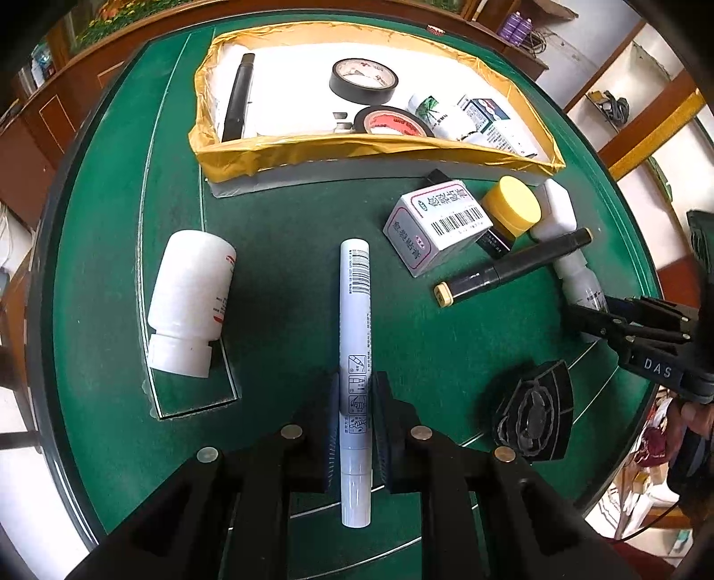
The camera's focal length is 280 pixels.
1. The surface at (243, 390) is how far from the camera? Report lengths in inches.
4.6 in
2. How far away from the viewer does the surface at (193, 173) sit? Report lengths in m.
0.142 m
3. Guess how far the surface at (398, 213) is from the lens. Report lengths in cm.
13.1 cm
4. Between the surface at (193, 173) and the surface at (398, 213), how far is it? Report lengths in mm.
135 mm
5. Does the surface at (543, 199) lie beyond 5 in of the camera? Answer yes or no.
yes
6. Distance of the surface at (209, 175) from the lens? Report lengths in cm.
11.4 cm
